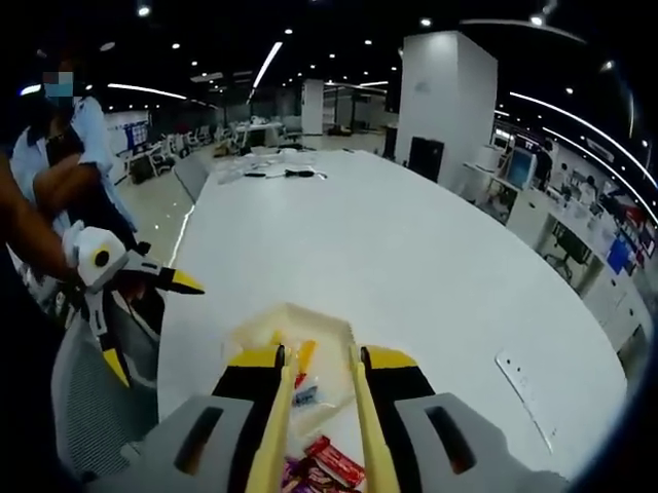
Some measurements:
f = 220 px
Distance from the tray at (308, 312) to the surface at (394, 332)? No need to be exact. 153 mm.
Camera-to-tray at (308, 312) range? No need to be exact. 346 mm.
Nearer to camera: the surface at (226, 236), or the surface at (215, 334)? The surface at (215, 334).
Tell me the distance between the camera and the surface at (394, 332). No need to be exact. 349 mm.
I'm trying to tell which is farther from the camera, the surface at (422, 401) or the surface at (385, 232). The surface at (385, 232).
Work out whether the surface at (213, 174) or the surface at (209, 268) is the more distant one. The surface at (213, 174).
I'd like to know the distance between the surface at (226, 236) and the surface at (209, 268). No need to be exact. 137 mm.
